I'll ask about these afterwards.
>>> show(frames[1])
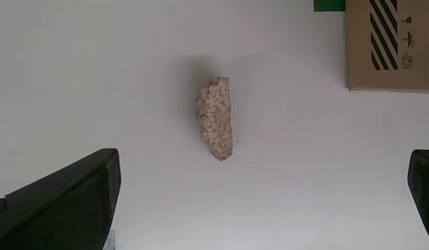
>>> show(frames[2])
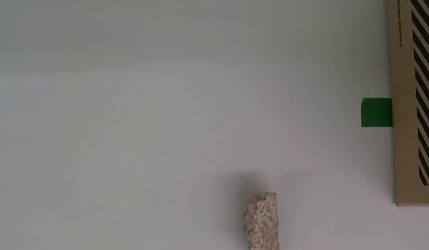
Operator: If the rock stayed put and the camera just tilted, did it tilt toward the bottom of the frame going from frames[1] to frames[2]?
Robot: no
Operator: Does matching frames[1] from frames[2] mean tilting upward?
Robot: no
